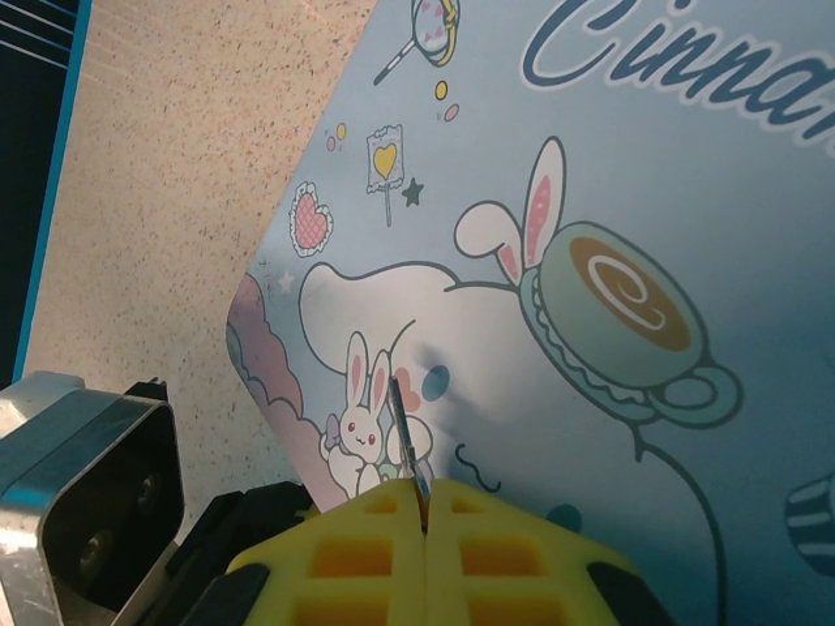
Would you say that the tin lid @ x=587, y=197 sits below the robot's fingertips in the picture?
no
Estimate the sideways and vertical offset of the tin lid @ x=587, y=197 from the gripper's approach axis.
right 0.026 m, up 0.053 m
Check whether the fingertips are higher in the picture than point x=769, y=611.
yes
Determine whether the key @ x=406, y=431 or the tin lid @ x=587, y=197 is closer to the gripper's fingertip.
the key
